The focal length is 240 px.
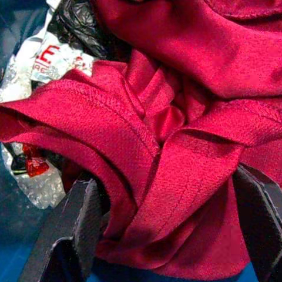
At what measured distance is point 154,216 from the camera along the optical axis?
0.309ft

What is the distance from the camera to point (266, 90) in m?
0.102

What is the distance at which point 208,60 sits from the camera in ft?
0.360

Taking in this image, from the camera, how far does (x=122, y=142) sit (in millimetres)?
93

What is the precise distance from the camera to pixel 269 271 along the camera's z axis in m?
0.079

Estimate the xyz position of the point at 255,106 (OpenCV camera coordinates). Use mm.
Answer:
(48, -15, 100)

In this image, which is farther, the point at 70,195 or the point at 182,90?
the point at 182,90

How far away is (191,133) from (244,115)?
0.022 metres

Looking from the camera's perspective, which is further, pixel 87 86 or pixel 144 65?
pixel 144 65

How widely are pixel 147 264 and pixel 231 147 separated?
0.068m

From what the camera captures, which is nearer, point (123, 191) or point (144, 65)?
point (123, 191)

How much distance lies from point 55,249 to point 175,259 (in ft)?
0.287

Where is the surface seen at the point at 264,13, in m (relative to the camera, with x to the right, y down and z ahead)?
(0.056, -0.058, 0.109)

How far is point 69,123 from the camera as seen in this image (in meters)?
0.086

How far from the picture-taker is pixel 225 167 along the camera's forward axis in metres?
0.097

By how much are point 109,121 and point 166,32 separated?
0.057m

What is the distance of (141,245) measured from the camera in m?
0.105
